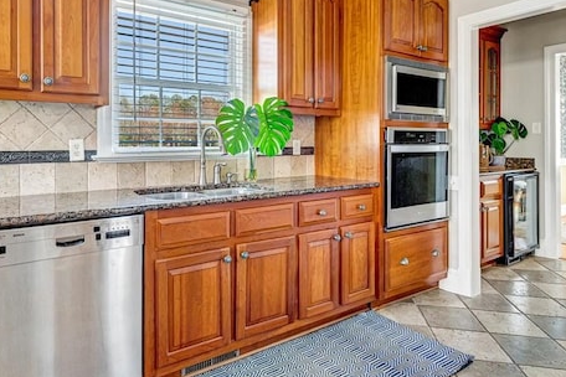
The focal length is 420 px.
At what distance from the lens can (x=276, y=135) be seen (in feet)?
8.88

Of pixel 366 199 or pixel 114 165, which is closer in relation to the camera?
pixel 114 165

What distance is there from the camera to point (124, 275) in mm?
1813

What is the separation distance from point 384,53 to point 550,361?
80.4 inches

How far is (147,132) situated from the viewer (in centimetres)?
253

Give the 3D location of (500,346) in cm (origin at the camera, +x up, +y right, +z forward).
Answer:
(-91, 125, 256)

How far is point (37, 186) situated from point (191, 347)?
3.82 ft

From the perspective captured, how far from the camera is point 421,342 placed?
8.41 feet

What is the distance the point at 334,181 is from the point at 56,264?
188 centimetres

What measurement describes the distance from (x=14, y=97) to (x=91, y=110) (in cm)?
53

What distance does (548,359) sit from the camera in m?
2.43

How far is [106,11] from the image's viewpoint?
199cm

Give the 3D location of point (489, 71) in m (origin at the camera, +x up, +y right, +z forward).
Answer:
(1.29, 2.24, 4.67)

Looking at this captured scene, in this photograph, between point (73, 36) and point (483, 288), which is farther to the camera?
point (483, 288)

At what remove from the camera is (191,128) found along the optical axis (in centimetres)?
273

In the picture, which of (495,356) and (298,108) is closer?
(495,356)

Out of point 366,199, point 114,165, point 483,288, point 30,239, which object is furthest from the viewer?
point 483,288

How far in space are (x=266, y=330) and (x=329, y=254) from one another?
609mm

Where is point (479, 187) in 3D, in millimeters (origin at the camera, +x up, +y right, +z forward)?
(13, 1657, 3678)

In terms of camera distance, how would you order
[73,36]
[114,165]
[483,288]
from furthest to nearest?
[483,288], [114,165], [73,36]

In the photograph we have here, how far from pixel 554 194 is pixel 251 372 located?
380 centimetres

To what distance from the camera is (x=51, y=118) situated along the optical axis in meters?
2.16

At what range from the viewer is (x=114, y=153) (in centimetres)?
238
